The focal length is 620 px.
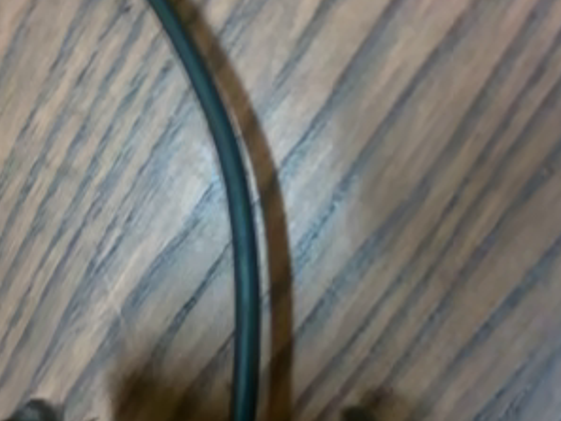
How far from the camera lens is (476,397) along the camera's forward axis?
10.7cm

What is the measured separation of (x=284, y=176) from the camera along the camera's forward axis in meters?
0.111

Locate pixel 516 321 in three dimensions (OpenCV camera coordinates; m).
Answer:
(0.038, 0.018, 0.106)

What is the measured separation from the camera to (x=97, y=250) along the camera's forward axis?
0.383 feet

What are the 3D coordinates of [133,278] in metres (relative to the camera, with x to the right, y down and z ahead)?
(-0.029, 0.013, 0.116)

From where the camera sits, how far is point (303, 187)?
0.364 feet

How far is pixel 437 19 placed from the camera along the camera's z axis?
0.353 feet

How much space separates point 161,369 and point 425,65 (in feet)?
0.239

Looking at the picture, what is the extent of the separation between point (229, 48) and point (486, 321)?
65mm

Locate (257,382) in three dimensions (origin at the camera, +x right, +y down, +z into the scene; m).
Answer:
(-0.004, 0.031, 0.109)

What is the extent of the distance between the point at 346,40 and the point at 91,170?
54 millimetres

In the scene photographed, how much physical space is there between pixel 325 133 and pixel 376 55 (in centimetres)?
1.6

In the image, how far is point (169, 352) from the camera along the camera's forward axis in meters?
0.115

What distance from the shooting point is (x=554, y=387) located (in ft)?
0.345

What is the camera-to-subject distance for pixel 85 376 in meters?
0.117

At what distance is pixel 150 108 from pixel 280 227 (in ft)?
0.110

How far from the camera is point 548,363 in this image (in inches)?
4.14
